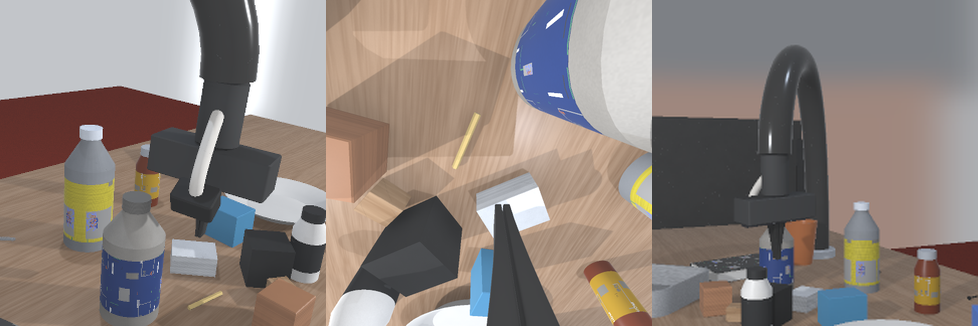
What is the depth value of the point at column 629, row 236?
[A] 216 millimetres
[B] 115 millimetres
A

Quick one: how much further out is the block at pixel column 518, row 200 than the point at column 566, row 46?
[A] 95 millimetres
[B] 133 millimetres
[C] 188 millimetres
A

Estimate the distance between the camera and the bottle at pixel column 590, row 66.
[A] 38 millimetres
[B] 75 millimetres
A

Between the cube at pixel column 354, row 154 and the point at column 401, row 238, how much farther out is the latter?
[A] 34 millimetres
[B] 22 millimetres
A

